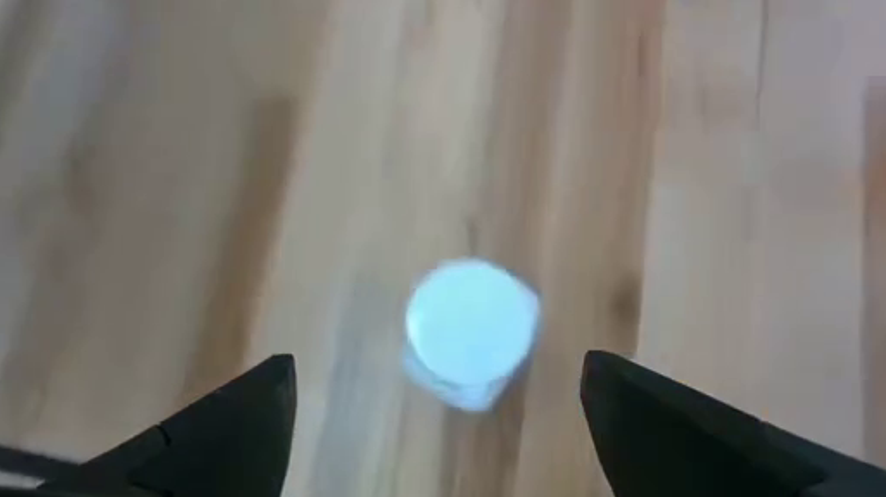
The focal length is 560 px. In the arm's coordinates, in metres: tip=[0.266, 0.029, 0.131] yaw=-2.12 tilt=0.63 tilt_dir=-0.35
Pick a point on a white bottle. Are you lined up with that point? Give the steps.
White bottle: at (472, 316)
Going straight down, the gripper lands at: (452, 402)
Offset right in the image ≈ 0.007 m
Offset up in the image ≈ 0.025 m
Image right, in the arm's axes = (cos(yaw), sin(yaw)) = (cos(-2.12), sin(-2.12)) = (-0.522, -0.853)
Image up, in the arm's axes = (-sin(yaw), cos(yaw)) = (0.853, -0.522)
Move = offset right * image right + offset up * image up = 0.007 * (-0.522, -0.853) + 0.025 * (0.853, -0.522) = (0.018, -0.019) m
Target = tip + move = (0.266, 0.029) + (0.018, -0.019) = (0.284, 0.010) m
Distance to move = sqrt(0.018^2 + (-0.019)^2) = 0.026 m
Lined up (within 0.02 m)? 0.026 >= 0.02, so no
